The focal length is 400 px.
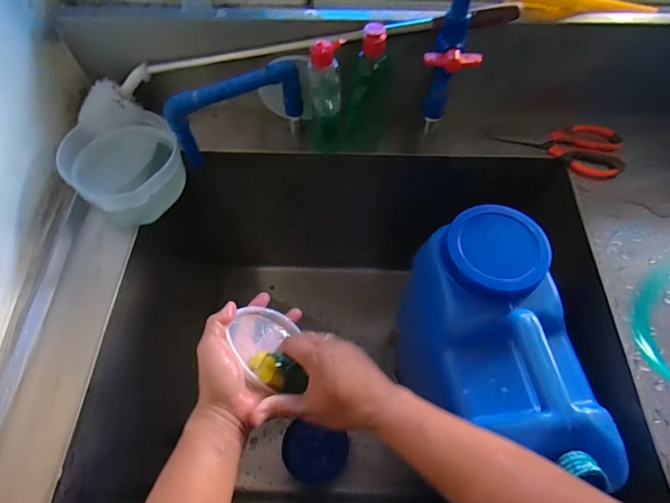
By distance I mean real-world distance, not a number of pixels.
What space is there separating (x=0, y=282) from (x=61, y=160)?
0.16 metres

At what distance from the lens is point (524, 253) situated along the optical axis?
46.1 centimetres

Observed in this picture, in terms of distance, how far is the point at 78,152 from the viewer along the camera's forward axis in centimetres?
51.9

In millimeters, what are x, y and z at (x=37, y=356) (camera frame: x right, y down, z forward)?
(-342, 121, 456)

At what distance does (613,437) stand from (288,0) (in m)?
0.65

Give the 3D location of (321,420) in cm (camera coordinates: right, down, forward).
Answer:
(-1.2, 16.0, 37.7)

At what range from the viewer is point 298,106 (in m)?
0.57

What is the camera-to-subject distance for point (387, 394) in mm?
378

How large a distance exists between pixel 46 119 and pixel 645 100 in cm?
90.5

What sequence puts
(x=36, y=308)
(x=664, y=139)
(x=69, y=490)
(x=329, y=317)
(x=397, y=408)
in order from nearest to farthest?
(x=397, y=408) → (x=69, y=490) → (x=36, y=308) → (x=664, y=139) → (x=329, y=317)

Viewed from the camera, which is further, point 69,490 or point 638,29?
point 638,29

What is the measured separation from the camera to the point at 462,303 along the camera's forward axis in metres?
0.47

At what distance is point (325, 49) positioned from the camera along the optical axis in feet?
1.53

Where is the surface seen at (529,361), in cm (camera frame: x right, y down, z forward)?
(20.2, 11.4, 41.3)

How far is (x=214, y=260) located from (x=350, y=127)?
1.481ft

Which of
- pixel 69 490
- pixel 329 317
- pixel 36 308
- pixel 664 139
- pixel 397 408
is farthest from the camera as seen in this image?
pixel 329 317

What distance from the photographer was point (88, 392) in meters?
0.44

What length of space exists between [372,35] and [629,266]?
1.416 feet

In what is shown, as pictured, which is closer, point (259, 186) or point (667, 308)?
point (667, 308)

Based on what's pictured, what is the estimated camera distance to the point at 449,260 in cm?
47.3

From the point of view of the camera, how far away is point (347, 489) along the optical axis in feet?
2.39

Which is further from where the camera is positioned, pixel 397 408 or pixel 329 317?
pixel 329 317

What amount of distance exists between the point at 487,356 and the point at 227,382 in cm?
29.2
